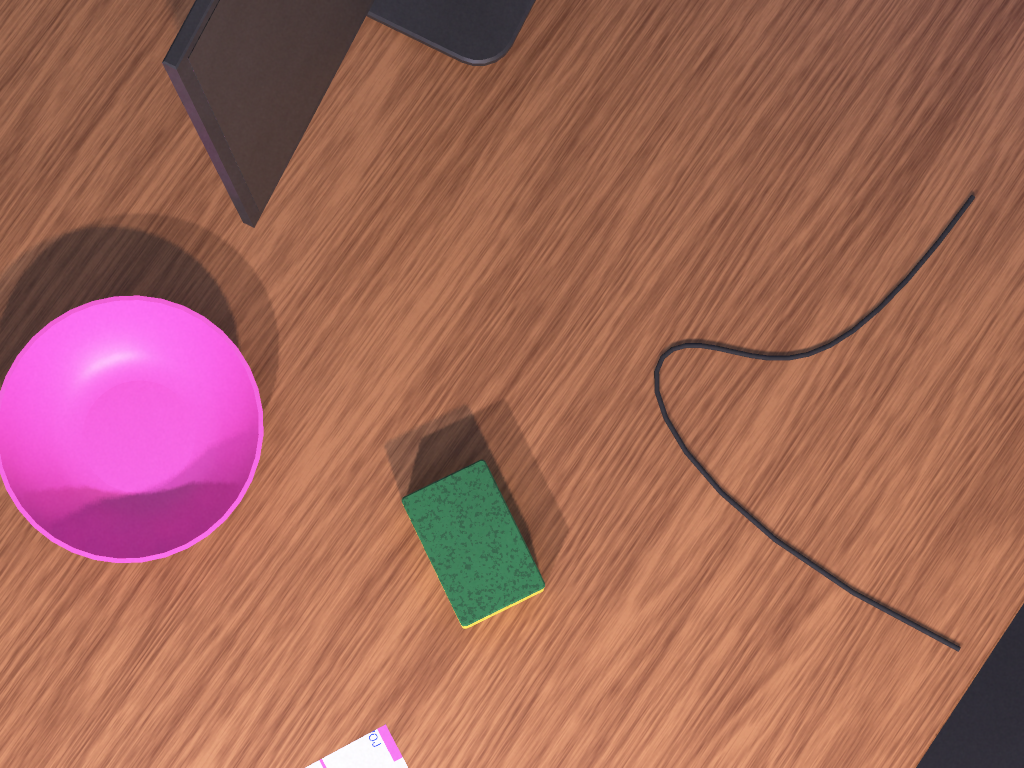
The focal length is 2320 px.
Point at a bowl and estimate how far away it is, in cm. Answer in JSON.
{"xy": [129, 429], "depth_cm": 153.2}
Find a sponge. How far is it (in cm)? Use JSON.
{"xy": [473, 544], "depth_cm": 148.8}
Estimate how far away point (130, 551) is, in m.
1.49
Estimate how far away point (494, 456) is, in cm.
153.5
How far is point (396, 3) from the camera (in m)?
1.57
